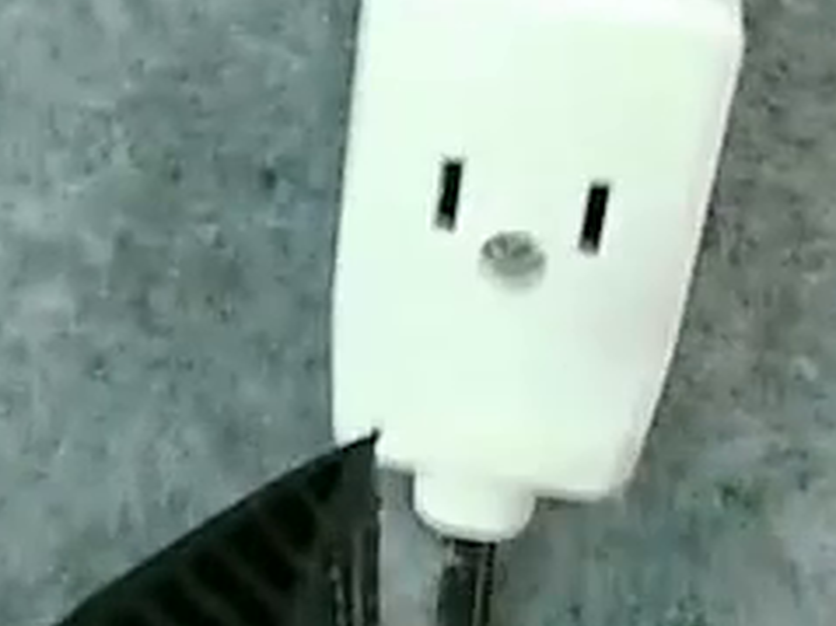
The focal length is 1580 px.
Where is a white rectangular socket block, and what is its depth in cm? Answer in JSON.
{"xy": [543, 57], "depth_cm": 11.6}
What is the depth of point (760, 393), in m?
0.153
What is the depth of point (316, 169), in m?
0.149
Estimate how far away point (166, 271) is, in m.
0.154
